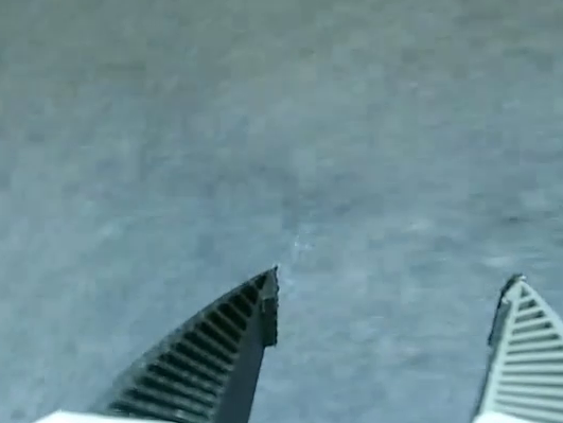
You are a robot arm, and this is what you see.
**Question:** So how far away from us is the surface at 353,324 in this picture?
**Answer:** 23 cm

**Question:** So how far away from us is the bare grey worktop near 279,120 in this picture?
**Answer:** 28 cm

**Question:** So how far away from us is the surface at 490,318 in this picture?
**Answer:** 21 cm

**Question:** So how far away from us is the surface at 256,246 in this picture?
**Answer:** 26 cm

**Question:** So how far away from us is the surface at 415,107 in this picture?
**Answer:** 25 cm

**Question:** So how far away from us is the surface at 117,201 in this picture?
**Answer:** 30 cm

